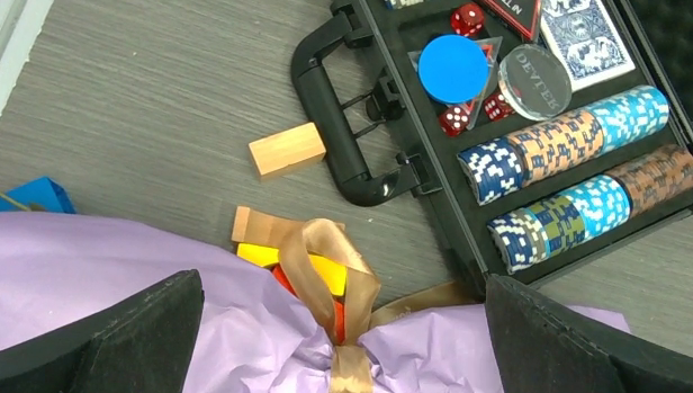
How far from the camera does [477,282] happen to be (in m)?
0.33

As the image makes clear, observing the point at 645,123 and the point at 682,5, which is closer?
the point at 645,123

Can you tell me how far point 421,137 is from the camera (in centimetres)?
33.7

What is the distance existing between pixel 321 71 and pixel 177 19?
0.12 metres

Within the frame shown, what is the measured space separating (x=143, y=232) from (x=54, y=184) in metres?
0.09

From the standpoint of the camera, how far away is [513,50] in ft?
1.17

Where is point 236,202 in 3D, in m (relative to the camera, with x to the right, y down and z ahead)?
(-0.080, 0.004, 0.355)

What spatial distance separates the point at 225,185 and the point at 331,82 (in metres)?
0.11

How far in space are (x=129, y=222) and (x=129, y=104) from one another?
0.12 metres

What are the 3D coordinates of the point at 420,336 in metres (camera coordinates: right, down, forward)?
(0.045, 0.085, 0.292)

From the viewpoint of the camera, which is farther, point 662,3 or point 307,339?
point 662,3

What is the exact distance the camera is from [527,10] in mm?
366

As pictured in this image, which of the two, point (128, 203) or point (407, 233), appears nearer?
point (128, 203)

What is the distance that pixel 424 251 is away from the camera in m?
0.37

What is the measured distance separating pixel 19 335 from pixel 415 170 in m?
0.25

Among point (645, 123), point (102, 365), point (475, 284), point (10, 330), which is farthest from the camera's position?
point (645, 123)

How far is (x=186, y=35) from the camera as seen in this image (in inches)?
14.89

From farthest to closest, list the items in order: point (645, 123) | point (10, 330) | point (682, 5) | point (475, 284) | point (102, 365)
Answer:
point (682, 5)
point (645, 123)
point (475, 284)
point (10, 330)
point (102, 365)

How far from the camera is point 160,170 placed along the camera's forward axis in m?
0.35

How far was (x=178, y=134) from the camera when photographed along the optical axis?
0.36 meters

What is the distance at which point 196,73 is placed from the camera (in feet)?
1.22

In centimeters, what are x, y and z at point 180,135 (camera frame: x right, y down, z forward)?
(-12.1, -4.4, 35.9)

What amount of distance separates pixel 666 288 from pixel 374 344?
28.7cm
